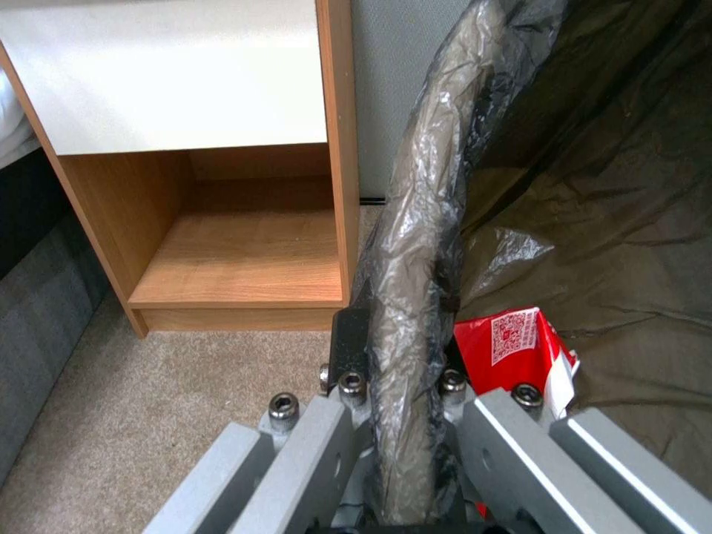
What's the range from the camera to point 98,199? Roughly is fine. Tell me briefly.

Approximately 497 mm.

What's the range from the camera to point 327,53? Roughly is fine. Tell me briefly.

Approximately 373 mm.

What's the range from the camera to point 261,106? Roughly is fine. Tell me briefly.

Approximately 412 mm.

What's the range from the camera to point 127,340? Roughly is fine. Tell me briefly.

Approximately 566 mm.

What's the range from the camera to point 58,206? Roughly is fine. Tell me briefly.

Approximately 510 mm.

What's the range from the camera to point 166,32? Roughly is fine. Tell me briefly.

Approximately 372 mm.

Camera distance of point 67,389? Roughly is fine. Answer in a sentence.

I'd say 520 mm.

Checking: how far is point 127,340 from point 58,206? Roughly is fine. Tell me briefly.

roughly 174 mm

